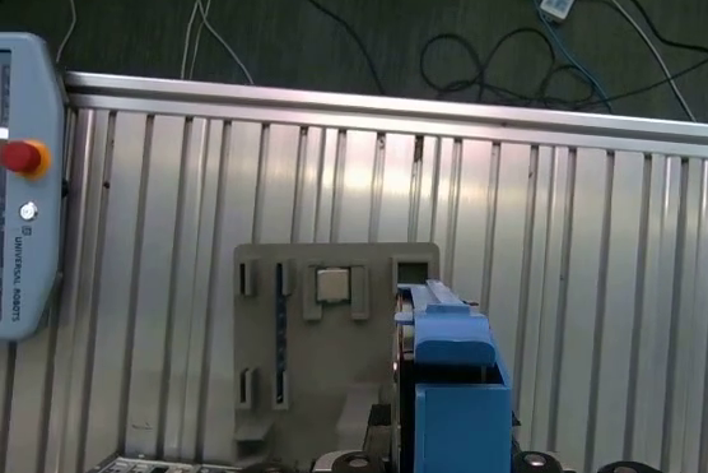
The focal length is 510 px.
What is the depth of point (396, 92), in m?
1.375
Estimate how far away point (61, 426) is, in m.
0.512
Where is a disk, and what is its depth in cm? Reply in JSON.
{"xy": [452, 366], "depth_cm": 11.4}
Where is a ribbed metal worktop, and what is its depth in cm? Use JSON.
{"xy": [611, 302], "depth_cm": 52.1}
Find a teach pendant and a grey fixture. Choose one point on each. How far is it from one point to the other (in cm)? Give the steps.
Teach pendant: at (19, 177), depth ≈ 47.9 cm
Grey fixture: at (338, 342), depth ≈ 50.8 cm
Gap across the image ≈ 34.3 cm
Depth gap = 50.8 - 47.9 = 2.9 cm
Straight-line distance = √(gap across the image² + depth gap²) = √(34.3² + 2.9²) = 34.4 cm
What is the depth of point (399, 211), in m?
0.522
